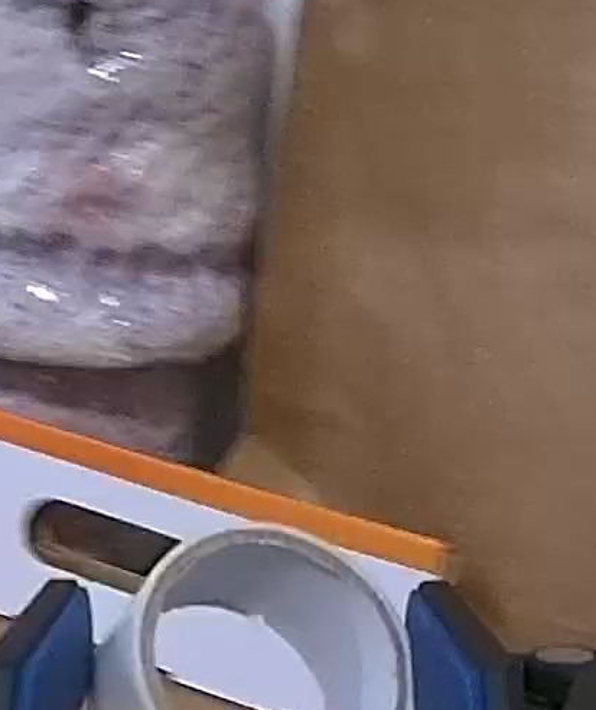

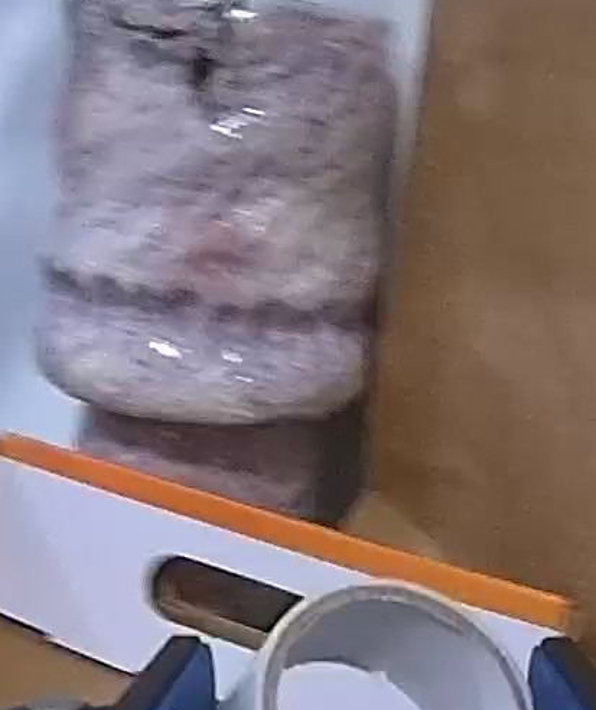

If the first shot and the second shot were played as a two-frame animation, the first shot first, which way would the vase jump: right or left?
right
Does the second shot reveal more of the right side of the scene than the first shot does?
no
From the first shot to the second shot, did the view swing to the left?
yes
